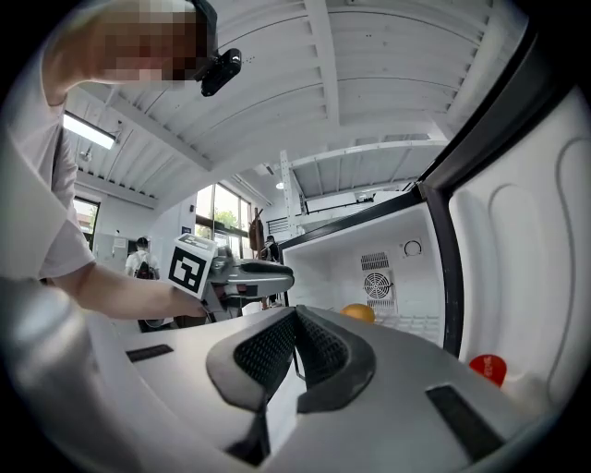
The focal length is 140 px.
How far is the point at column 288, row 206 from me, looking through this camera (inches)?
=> 33.1
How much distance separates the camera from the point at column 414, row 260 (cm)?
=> 30.1
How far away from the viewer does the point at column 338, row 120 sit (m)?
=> 1.299
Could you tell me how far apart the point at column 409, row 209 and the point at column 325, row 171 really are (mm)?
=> 961
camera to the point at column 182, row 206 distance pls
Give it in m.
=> 3.002
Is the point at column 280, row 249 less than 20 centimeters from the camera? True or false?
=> False.
